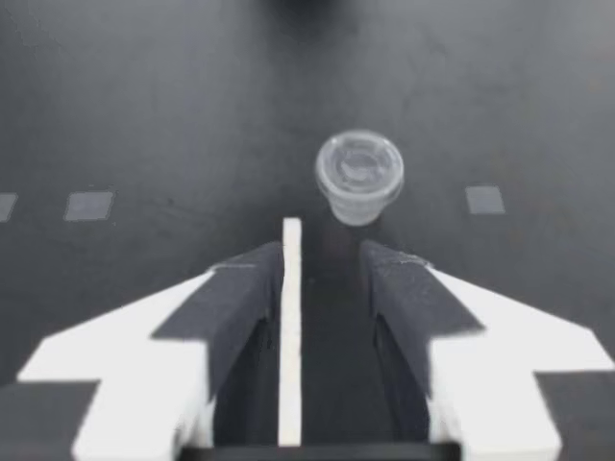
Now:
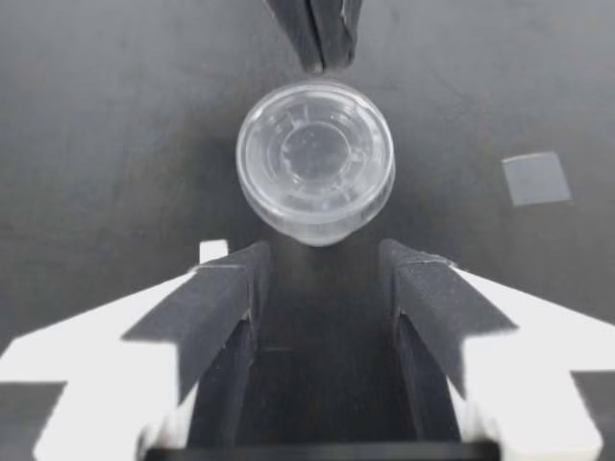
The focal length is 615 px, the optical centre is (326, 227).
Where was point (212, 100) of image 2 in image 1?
[300, 145]
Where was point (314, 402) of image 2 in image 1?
[352, 304]
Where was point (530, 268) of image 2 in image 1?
[477, 247]
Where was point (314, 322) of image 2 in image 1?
[354, 264]
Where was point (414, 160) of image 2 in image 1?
[416, 187]
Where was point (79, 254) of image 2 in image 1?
[221, 220]
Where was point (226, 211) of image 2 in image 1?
[306, 204]
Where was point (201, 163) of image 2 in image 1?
[293, 178]
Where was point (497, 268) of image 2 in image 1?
[459, 246]
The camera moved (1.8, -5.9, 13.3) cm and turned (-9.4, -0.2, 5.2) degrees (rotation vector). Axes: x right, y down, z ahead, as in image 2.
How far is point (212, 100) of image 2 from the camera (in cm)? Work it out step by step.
In image 1: (300, 145)
Lens distortion: small
Without the rotation = (300, 145) rotated by (9.4, 0.2, -5.2) degrees = (289, 42)
Disparity in x = 289 − 212 = 77 px
Pixels from centre = 289 − 326 = -37 px
Depth = (focal length × move right − pixels from centre × move ahead) ÷ disparity = (615 × 1.8 − (-37) × 13.3) ÷ 77 = (1107 − (-492.1)) ÷ 77 = 1599.1 ÷ 77 = 20.8 cm
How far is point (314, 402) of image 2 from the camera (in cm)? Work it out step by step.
In image 1: (352, 304)
Lens distortion: small
Without the rotation = (352, 304) rotated by (9.4, 0.2, -5.2) degrees = (356, 200)
Disparity in y = 200 − 402 = -202 px
Pixels from centre = 200 − 227 = -27 px
Depth = (focal length × move down − pixels from centre × move ahead) ÷ disparity = (615 × (-5.9) − (-27) × 13.3) ÷ (-202) = (-3628.5 − (-359.1)) ÷ (-202) = -3269.4 ÷ (-202) = 16.2 cm
